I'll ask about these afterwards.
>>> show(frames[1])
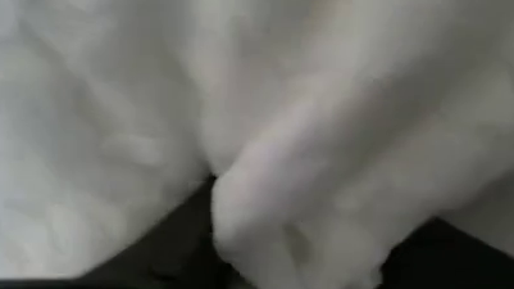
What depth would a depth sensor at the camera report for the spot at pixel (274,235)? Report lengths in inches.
3.3
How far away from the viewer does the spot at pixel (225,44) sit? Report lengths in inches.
3.6
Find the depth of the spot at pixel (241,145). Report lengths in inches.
3.6
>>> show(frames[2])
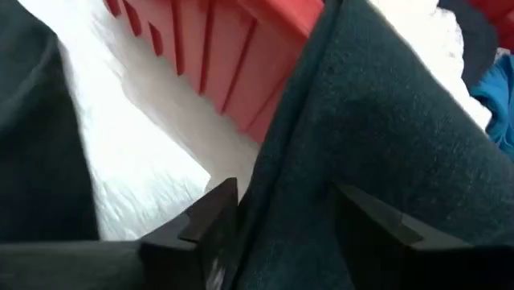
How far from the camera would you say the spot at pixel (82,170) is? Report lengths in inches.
10.4
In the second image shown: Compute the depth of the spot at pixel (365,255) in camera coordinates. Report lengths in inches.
3.1
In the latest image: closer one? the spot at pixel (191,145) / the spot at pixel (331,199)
spot at pixel (331,199)
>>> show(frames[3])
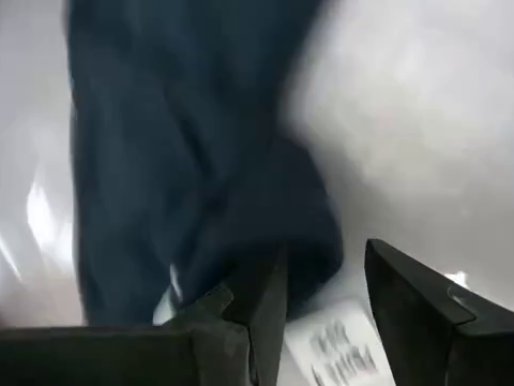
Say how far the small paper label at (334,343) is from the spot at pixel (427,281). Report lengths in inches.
3.9
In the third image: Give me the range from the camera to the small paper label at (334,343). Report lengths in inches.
6.2
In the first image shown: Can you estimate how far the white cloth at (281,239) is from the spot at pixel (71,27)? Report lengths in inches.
3.0
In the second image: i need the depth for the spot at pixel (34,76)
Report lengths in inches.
10.7
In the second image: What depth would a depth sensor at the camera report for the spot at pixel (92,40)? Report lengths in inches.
12.3
